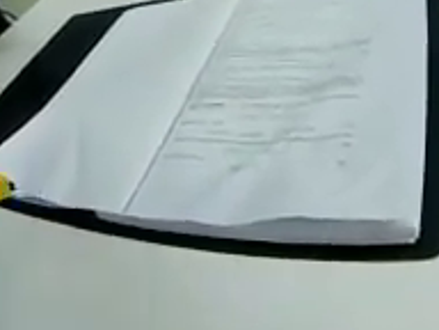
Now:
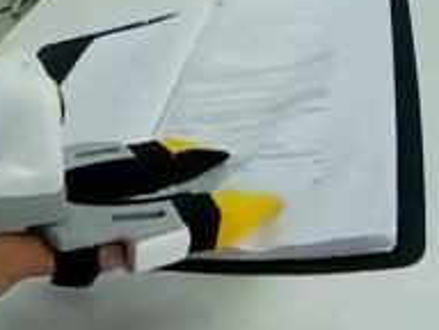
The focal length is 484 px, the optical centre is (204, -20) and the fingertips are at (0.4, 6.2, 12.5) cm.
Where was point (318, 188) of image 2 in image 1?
[345, 171]
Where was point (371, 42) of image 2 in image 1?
[406, 31]
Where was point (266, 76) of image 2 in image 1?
[300, 56]
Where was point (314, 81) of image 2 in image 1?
[347, 68]
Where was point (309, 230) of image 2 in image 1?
[334, 214]
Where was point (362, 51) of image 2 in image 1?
[396, 39]
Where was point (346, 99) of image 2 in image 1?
[378, 86]
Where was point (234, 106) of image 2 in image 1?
[266, 83]
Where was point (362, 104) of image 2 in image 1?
[394, 92]
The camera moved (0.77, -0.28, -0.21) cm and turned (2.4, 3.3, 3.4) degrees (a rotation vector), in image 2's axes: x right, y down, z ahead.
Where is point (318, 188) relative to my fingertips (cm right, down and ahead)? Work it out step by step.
Match in image 1: (345, 171)
Lens distortion: too large to triangulate
Depth by eye ~ 25.3 cm
Right of the camera ~ 6.6 cm
Down from the camera ~ 11.9 cm
Offset = (right, down, depth) - fingertips = (6.6, 11.9, 25.3) - (0.4, 6.2, 12.5) = (6.2, 5.7, 12.8) cm
Would closing now pinch that exact spot? no
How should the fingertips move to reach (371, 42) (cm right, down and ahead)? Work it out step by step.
Match in image 1: (406, 31)
Lens distortion: too large to triangulate
Depth by eye ~ 35.4 cm
Right of the camera ~ 12.9 cm
Down from the camera ~ 4.8 cm
Offset = (right, down, depth) - fingertips = (12.9, 4.8, 35.4) - (0.4, 6.2, 12.5) = (12.5, -1.4, 22.9) cm
Would closing now pinch that exact spot? no
